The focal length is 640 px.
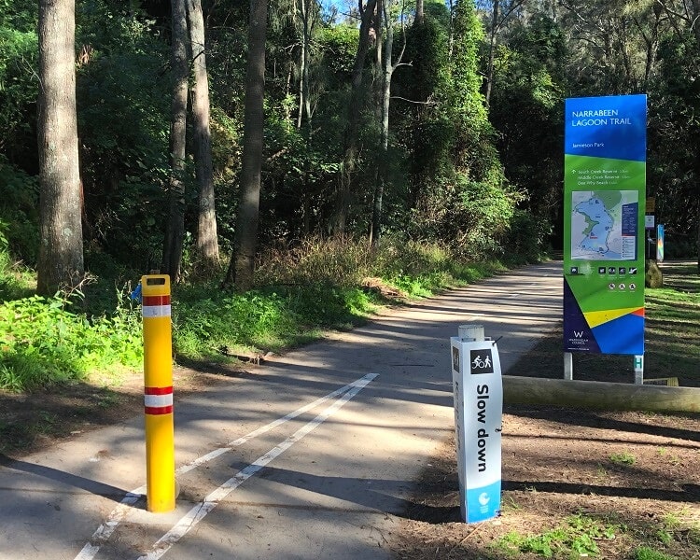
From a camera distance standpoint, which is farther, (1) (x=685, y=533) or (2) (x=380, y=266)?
(2) (x=380, y=266)

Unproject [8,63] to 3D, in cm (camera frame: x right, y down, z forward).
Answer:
(-767, -488, 1450)

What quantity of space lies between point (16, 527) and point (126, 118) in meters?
14.5

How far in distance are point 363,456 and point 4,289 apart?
24.8 feet

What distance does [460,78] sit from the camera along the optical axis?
30.7m

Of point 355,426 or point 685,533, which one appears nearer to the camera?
point 685,533

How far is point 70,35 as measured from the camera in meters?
9.21

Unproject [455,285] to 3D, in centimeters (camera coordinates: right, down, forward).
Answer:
(360, 17, 2192)

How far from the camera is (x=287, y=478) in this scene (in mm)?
4836

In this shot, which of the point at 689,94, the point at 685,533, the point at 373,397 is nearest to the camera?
the point at 685,533

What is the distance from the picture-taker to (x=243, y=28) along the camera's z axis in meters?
28.5

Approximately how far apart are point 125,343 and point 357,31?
30.4 metres

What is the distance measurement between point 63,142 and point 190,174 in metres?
9.61

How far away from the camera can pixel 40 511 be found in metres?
4.04

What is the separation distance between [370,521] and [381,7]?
22.4 meters

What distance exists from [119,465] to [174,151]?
13727 millimetres

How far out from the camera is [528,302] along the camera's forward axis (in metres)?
16.8

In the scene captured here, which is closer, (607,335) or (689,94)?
(607,335)

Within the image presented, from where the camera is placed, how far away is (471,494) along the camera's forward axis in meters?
4.02

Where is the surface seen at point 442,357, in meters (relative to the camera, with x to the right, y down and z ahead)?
(1.39, 1.17, 9.67)

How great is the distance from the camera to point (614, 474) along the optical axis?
4988 mm

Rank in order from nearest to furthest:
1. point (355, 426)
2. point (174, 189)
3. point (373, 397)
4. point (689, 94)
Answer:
point (355, 426), point (373, 397), point (174, 189), point (689, 94)

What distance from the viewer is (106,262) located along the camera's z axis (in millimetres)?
17266
